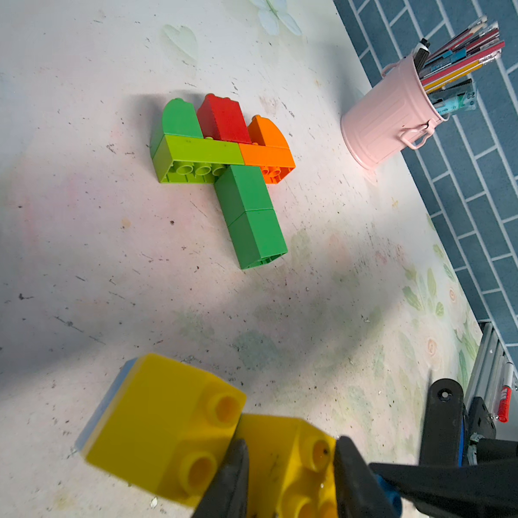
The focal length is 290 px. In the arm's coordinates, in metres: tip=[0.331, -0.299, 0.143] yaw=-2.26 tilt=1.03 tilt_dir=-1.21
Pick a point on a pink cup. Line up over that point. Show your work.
Pink cup: at (394, 117)
Spot straight below the gripper: (291, 442)
Error right in the image ≈ 0.222 m
Error up in the image ≈ 0.337 m
Image right, in the arm's axes = (cos(yaw), sin(yaw)) = (cos(-2.26), sin(-2.26)) = (-0.636, -0.772)
Image up, in the arm's axes = (-sin(yaw), cos(yaw)) = (0.772, -0.636)
Move = error right × image right + error up × image up = 0.222 × (-0.636, -0.772) + 0.337 × (0.772, -0.636) = (0.119, -0.386) m
Target = tip + move = (0.331, -0.299) + (0.119, -0.386) = (0.450, -0.685) m
Length of the move = √(0.119² + (-0.386)²) = 0.404 m
Lined up to begin with (within 0.02 m)? 0.404 ≥ 0.02, so no
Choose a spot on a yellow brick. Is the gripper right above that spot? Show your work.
Yellow brick: at (158, 439)
Spot straight below the gripper: (291, 442)
Error right in the image ≈ -0.041 m
Error up in the image ≈ 0.004 m
Image right, in the arm's axes = (cos(yaw), sin(yaw)) = (cos(-2.26), sin(-2.26)) = (-0.636, -0.772)
Image up, in the arm's axes = (-sin(yaw), cos(yaw)) = (0.772, -0.636)
Move = error right × image right + error up × image up = -0.041 × (-0.636, -0.772) + 0.004 × (0.772, -0.636) = (0.029, 0.029) m
Target = tip + move = (0.331, -0.299) + (0.029, 0.029) = (0.360, -0.270) m
Length of the move = √(0.029² + 0.029²) = 0.041 m
Lined up (within 0.02 m)? 0.041 ≥ 0.02, so no
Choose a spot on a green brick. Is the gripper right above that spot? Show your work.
Green brick: at (256, 234)
Spot straight below the gripper: (291, 442)
Error right in the image ≈ 0.045 m (as if seen from straight overhead; perspective puts the point's pixel left of the landing spot)
Error up in the image ≈ 0.131 m
Image right, in the arm's axes = (cos(yaw), sin(yaw)) = (cos(-2.26), sin(-2.26)) = (-0.636, -0.772)
Image up, in the arm's axes = (-sin(yaw), cos(yaw)) = (0.772, -0.636)
Move = error right × image right + error up × image up = 0.045 × (-0.636, -0.772) + 0.131 × (0.772, -0.636) = (0.073, -0.118) m
Target = tip + move = (0.331, -0.299) + (0.073, -0.118) = (0.404, -0.417) m
Length of the move = √(0.073² + (-0.118)²) = 0.139 m
Lined up (within 0.02 m)? 0.139 ≥ 0.02, so no
